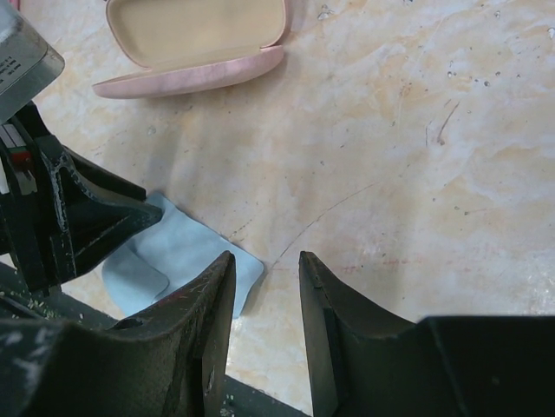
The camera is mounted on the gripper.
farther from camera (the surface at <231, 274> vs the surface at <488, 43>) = surface at <488, 43>
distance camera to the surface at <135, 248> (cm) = 28
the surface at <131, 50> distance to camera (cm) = 30
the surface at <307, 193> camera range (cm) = 23
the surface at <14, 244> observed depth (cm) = 17
